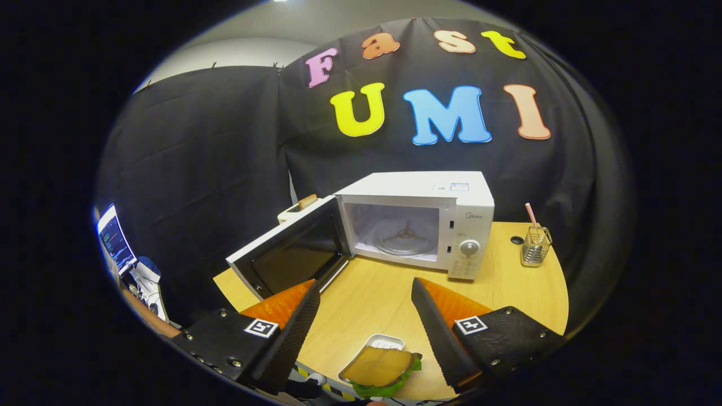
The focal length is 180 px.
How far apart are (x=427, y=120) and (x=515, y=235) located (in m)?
0.632

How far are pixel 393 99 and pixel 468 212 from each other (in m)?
0.711

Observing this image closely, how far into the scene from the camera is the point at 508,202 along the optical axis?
0.622m

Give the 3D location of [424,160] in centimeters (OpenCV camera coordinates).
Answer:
(26.0, -25.0, 76.2)

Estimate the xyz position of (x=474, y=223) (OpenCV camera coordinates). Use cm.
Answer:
(21.0, 2.8, 31.4)

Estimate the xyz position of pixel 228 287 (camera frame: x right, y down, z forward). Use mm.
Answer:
(-473, 305, 453)

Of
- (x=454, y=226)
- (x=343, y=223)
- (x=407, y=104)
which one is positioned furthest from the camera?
(x=407, y=104)

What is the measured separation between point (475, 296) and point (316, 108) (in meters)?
1.220

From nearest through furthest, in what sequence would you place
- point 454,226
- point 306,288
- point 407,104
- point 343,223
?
point 306,288 → point 454,226 → point 343,223 → point 407,104

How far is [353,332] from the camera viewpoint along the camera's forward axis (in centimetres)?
29.7

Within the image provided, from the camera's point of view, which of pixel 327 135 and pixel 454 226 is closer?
pixel 454 226

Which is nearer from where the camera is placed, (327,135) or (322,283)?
(322,283)

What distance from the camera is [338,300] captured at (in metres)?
0.396

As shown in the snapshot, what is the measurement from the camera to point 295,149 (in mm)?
1084

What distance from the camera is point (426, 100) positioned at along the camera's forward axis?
633mm

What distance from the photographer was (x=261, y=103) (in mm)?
880

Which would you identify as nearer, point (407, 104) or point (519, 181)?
point (519, 181)

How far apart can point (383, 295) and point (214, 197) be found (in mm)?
992

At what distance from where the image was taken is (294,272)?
1.185 feet

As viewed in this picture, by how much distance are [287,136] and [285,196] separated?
473 millimetres

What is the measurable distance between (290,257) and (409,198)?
0.288 metres

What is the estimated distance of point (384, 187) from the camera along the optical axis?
474 mm

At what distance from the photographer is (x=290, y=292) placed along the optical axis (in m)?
0.110
